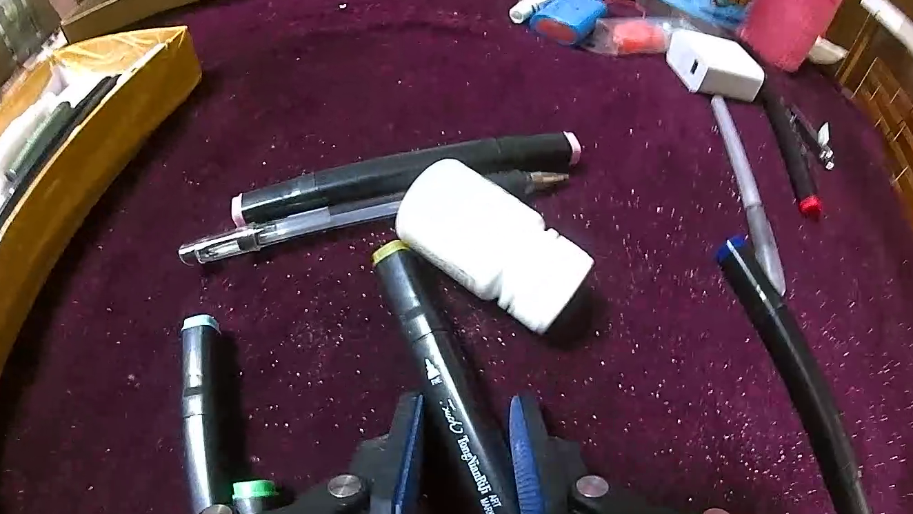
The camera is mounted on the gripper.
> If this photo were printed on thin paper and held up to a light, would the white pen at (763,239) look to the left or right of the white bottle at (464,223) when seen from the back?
left
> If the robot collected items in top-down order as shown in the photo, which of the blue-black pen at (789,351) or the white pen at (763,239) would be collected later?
the blue-black pen
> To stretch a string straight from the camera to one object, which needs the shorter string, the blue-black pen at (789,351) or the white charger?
the blue-black pen
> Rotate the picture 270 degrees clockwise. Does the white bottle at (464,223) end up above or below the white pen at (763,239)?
below
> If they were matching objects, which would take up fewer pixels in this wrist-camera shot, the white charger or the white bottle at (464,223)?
the white charger
